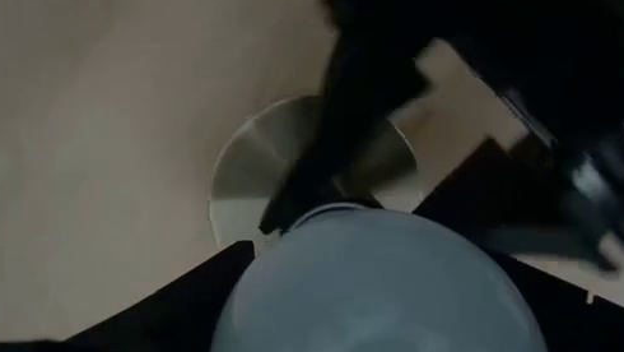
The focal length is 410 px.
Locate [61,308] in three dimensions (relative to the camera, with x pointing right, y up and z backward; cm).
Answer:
(-12.0, -6.4, -19.8)

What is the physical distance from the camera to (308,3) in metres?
0.186

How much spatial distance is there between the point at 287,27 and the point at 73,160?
113mm

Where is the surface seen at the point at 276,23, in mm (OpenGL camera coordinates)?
(-15, 68, -186)

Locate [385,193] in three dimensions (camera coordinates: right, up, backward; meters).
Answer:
(0.033, -0.008, -0.187)

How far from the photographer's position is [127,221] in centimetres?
19.5

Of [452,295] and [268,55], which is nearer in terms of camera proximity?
[452,295]

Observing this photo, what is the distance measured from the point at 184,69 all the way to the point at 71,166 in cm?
6.7

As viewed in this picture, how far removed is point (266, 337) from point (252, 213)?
135mm

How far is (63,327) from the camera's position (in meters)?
0.200

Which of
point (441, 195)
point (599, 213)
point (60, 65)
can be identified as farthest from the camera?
point (60, 65)

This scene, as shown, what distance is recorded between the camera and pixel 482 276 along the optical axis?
69 mm

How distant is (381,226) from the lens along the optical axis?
7.3 cm

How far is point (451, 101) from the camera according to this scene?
20.0 centimetres

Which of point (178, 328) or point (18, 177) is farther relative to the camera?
point (18, 177)

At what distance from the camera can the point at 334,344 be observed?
6.1 centimetres

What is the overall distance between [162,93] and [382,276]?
6.05 inches

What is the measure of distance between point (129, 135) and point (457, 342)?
6.71 inches

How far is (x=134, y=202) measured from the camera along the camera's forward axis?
19.3 cm

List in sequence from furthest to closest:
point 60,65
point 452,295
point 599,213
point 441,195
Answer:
point 60,65, point 441,195, point 599,213, point 452,295

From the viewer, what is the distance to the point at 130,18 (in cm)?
18.1

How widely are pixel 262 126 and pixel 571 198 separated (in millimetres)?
127
